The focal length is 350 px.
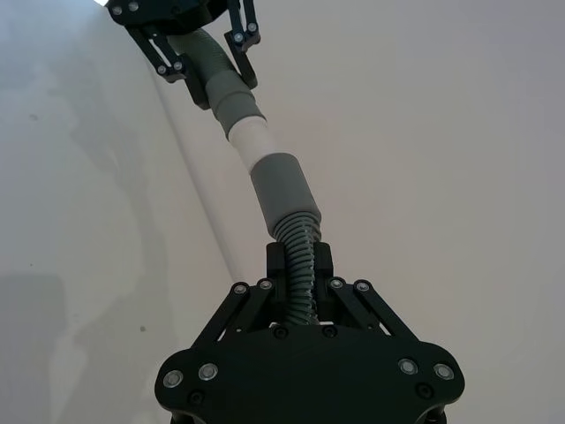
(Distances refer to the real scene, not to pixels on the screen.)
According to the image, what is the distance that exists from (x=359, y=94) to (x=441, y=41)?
17.9cm

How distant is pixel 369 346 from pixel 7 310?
0.848 feet

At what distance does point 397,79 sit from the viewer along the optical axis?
533 millimetres

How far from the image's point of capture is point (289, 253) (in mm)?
168

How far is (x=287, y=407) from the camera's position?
0.090 m

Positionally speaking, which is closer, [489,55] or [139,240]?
[139,240]

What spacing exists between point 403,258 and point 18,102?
0.442 m

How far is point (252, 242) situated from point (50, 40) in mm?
361

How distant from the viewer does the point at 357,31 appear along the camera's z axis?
0.575 m

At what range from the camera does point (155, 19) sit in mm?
191

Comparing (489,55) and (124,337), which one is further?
(489,55)

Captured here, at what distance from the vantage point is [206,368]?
0.102 metres

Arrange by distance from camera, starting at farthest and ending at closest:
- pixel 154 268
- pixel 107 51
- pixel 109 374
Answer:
pixel 107 51
pixel 154 268
pixel 109 374

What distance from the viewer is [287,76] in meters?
0.541

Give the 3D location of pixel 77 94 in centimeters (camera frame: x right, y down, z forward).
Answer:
(-24.0, -13.6, 39.8)

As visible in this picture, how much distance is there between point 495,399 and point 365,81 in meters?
0.442

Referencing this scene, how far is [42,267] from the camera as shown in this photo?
0.272 meters

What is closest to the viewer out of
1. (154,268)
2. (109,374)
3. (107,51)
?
(109,374)

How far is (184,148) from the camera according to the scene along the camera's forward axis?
1.652 ft

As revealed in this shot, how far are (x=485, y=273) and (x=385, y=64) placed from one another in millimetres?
347

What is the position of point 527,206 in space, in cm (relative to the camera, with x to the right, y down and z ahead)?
(30.8, -0.7, 43.5)

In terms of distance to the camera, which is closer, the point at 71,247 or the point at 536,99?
the point at 71,247

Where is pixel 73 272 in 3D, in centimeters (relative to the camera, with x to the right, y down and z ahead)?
(-17.7, 5.1, 28.9)
